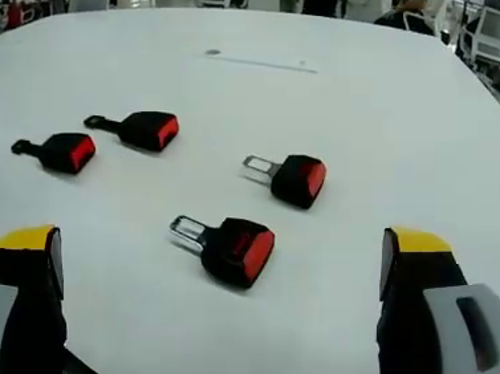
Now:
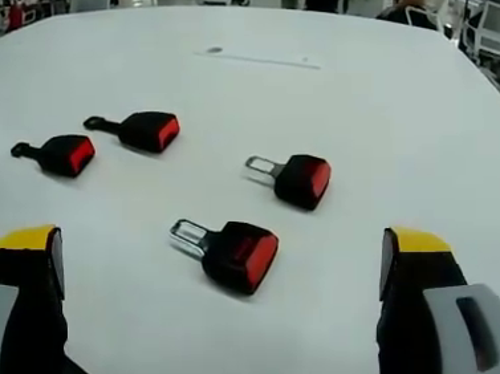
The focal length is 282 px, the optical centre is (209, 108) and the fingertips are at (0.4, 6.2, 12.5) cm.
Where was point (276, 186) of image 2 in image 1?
[273, 185]
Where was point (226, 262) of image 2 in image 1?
[224, 257]
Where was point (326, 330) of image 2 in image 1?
[323, 326]
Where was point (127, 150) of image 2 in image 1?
[128, 148]
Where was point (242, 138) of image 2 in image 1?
[240, 138]
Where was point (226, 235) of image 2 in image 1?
[224, 231]
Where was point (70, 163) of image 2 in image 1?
[71, 161]
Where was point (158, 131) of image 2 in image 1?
[158, 131]
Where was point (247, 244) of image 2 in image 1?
[245, 240]
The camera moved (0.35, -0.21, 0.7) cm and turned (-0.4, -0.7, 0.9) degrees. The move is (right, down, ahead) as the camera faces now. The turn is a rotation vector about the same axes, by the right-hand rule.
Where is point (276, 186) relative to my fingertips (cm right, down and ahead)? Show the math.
In image 1: (273, 185)
Lens distortion: small
Without the rotation = (273, 185) rotated by (0.4, 0.7, -0.9) degrees = (278, 182)
Parallax in y = 182 − 186 = -4 px, too small to triangulate
Depth by eye ≈ 26.1 cm
Right of the camera ≈ 6.5 cm
Down from the camera ≈ 7.5 cm
From the fingertips = (right, down, depth) − fingertips = (6.5, 7.5, 26.1) − (0.4, 6.2, 12.5) = (6.1, 1.3, 13.6) cm
If I closed now, would that point be between the fingertips? no
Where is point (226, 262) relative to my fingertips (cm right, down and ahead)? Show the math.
In image 1: (224, 257)
Lens distortion: too large to triangulate
Depth by eye ≈ 18.0 cm
Right of the camera ≈ 1.2 cm
Down from the camera ≈ 11.0 cm
From the fingertips = (right, down, depth) − fingertips = (1.2, 11.0, 18.0) − (0.4, 6.2, 12.5) = (0.8, 4.8, 5.5) cm
If I closed now, would that point be between the fingertips? no
